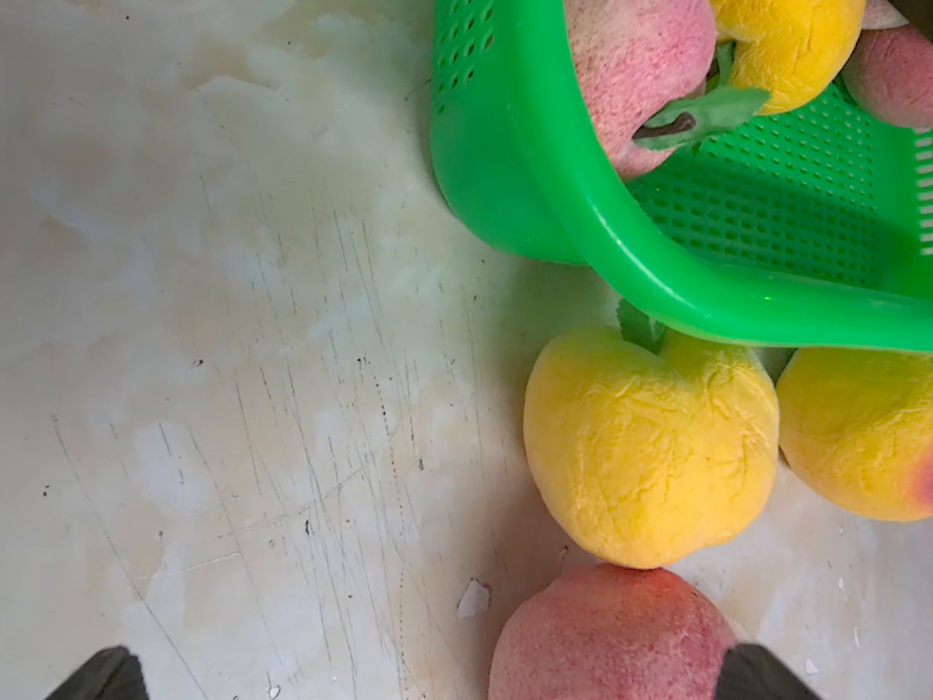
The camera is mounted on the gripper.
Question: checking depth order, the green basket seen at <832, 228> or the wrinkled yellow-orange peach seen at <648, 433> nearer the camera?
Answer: The wrinkled yellow-orange peach.

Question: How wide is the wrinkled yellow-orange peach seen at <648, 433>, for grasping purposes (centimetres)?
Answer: Approx. 7.0 cm.

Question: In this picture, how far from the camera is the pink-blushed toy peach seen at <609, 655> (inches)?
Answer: Approx. 6.9 in.

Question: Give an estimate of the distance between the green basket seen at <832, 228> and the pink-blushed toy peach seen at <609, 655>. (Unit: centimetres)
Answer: Approx. 26.5 cm.

